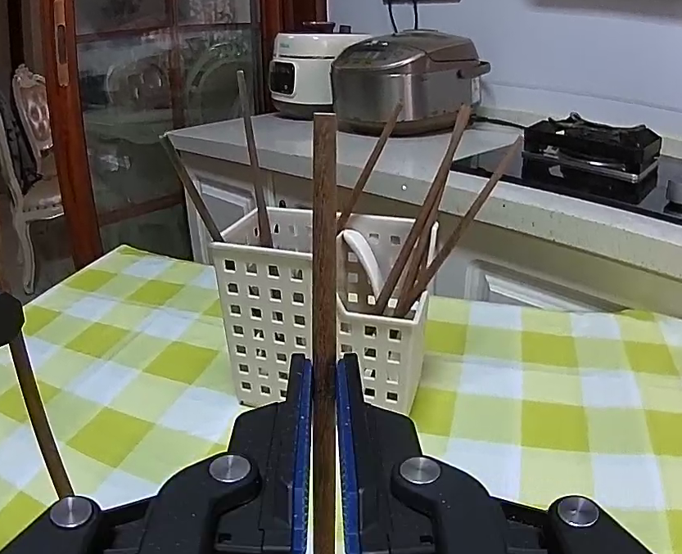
Checking: how far is the surface at (473,194) from my camera right now? Use a full sentence. The depth at the surface at (473,194) is 64.0 centimetres.
What's the camera's distance to the surface at (590,529)? Use a full sentence. From the look of it, the surface at (590,529) is 6.6 centimetres from the camera.
Tell me the distance between the camera and the surface at (348,327). Use a full sentence. The estimated depth of the surface at (348,327) from the camera is 34.5 centimetres.
I need the actual distance from the surface at (348,327) to the surface at (473,194), not the on-screen one. Use a full sentence. In the real scene, the surface at (348,327) and the surface at (473,194) are separated by 36.8 centimetres, point to point.
Please tell me whether the surface at (411,389) or the surface at (469,312) is farther from the camera. Use a full sentence. Seen from the camera, of the surface at (411,389) and the surface at (469,312) the further one is the surface at (469,312).
Is distance camera to the surface at (517,422) smaller than 70 centimetres? Write 1 for yes and 0 for no. 1
How far is the surface at (305,388) from me, looking through this camera? Use a full sentence. The distance from the camera to the surface at (305,388) is 10.7 centimetres.
